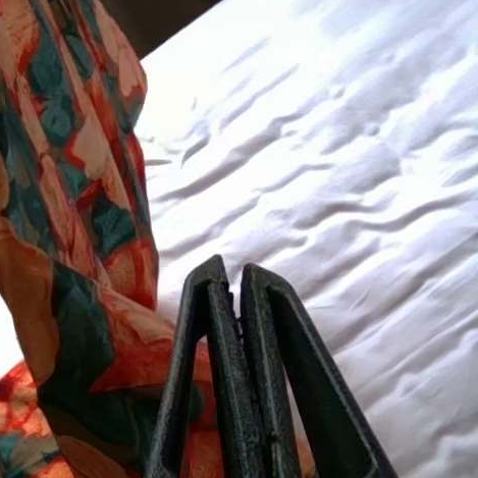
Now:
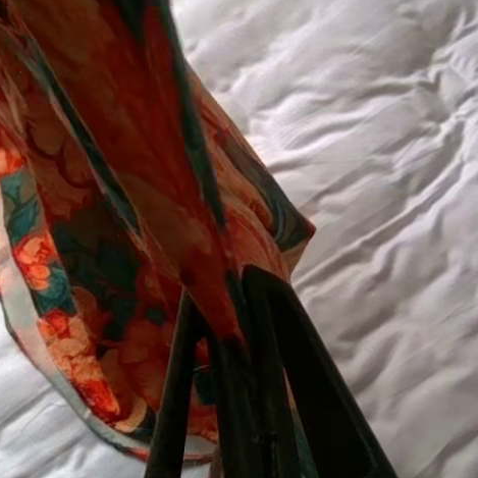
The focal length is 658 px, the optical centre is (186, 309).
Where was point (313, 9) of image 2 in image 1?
[468, 46]
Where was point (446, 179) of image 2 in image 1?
out of view
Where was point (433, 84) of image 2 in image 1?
out of view
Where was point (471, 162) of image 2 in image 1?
out of view
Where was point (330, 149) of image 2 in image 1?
out of view
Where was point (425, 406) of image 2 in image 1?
out of view
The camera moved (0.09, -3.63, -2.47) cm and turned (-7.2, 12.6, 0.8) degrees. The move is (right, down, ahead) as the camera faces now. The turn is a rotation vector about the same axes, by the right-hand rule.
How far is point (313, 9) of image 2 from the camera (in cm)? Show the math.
In image 1: (468, 46)
Lens distortion: small
With the camera's turn undone = (468, 46) rotated by (7.2, -12.6, -0.8) degrees = (316, -37)
Disparity in y = -37 − 9 = -46 px
Pixels from centre = -37 − 309 = -346 px
Depth = (focal length × move down − pixels from centre × move ahead) ÷ disparity = (658 × (-3.63) − (-346) × (-2.47)) ÷ (-46) = (-2388.54 − 854.62) ÷ (-46) = -3243.16 ÷ (-46) = 70.5 cm
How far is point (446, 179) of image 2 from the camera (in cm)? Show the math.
In image 1: out of view, so can't triangulate
Depth by eye ≈ 61.3 cm
